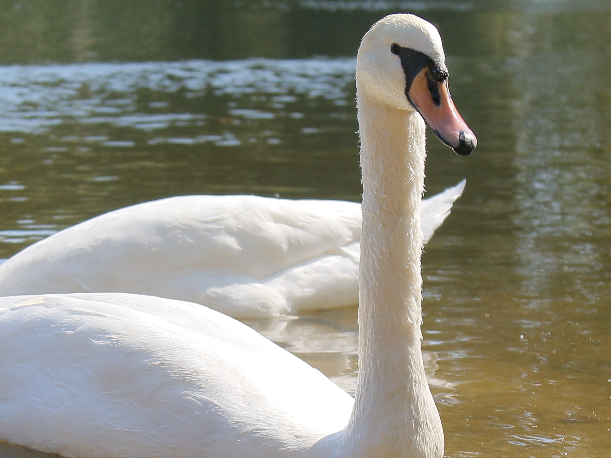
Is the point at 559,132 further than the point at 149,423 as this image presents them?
Yes

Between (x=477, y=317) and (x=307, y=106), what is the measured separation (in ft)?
28.8

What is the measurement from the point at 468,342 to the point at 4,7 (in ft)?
85.2

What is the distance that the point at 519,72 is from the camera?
60.7 ft

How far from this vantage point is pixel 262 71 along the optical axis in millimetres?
18681

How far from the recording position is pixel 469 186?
33.4 feet

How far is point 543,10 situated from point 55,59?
12882 millimetres

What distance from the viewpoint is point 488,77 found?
17859mm

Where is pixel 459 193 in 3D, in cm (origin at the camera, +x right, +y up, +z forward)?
(68, 16, 651)

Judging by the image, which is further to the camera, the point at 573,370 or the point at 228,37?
the point at 228,37

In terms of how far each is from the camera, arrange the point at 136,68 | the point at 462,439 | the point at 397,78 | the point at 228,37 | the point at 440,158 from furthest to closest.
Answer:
the point at 228,37 → the point at 136,68 → the point at 440,158 → the point at 462,439 → the point at 397,78

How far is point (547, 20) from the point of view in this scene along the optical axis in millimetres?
26955

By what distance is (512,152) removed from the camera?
11890 mm

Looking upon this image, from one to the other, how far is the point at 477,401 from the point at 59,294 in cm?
157

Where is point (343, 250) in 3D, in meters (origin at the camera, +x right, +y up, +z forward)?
(0.17, -0.10, 6.66)

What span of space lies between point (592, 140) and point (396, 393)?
353 inches

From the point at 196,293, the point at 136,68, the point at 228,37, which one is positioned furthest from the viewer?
the point at 228,37

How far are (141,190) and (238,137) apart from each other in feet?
10.3

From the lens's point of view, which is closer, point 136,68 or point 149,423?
point 149,423

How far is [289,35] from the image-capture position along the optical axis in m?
24.3

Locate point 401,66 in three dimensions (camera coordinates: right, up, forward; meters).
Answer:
(0.25, 0.43, 3.85)

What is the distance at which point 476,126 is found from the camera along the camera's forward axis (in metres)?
13.5

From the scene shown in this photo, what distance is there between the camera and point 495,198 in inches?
382
